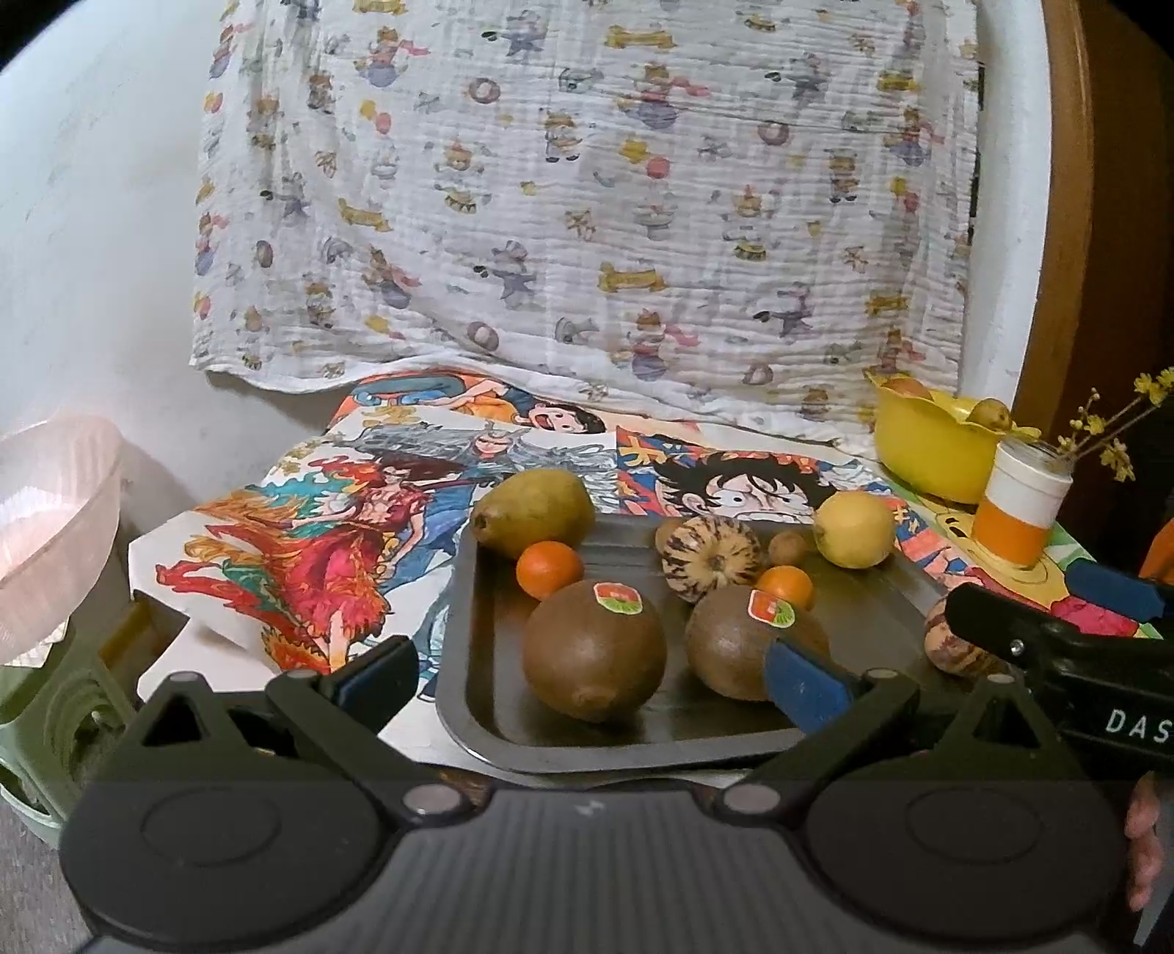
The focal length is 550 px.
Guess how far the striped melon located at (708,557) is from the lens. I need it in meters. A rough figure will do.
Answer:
About 0.28 meters
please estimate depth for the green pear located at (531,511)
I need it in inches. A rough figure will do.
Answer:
About 11 inches
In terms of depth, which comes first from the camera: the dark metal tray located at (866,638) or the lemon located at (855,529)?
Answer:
The dark metal tray
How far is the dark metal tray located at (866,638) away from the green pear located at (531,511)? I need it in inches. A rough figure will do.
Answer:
About 8 inches
